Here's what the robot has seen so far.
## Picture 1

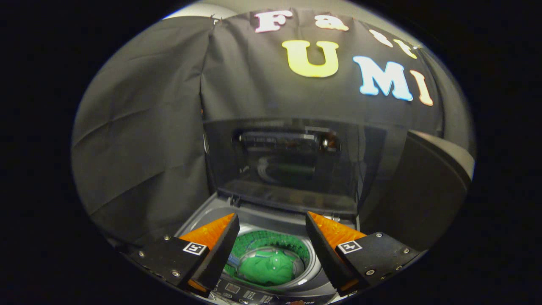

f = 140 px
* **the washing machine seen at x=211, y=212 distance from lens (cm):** 31.0
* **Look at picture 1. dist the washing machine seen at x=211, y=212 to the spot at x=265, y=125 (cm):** 28.0
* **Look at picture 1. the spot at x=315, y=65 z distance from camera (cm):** 57.2
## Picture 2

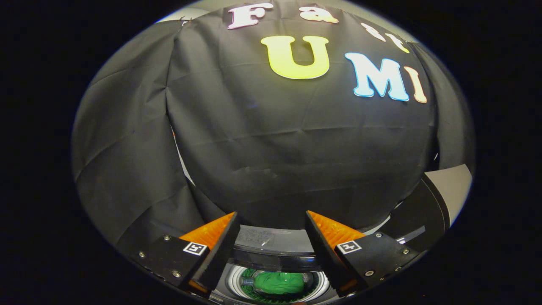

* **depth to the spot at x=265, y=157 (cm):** 64.8
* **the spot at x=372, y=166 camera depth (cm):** 65.2
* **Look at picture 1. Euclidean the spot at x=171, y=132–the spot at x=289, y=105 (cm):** 62.1
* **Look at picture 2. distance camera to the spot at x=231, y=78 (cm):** 48.9
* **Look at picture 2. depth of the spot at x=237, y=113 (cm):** 55.6
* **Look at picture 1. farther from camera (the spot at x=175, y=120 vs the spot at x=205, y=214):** spot at x=175, y=120
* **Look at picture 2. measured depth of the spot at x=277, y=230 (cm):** 31.2
